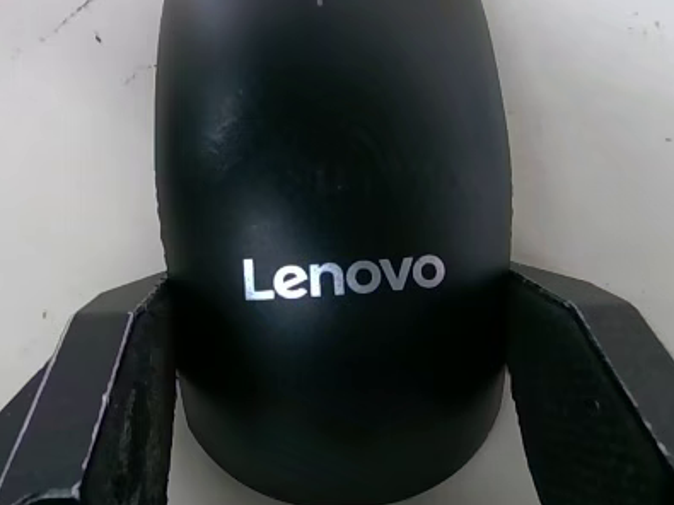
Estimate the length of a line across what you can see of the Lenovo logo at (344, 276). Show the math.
Real span ≈ 2.6 cm
Edges: (245, 280), (444, 274)
Span in the image = √((444 - 245)² + (280 - 274)²) = 199 px
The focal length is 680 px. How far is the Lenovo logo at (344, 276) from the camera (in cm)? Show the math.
Distance = focal length · real span / span in the image = 680 · 2.6 / 199 = 8.9 cm
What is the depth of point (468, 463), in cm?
10.2
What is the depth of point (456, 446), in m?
0.09
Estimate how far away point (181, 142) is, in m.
0.10
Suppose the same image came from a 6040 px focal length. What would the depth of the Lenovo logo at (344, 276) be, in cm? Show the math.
Distance = focal length · real span / span in the image = 6040 · 2.6 / 199 = 78.9 cm
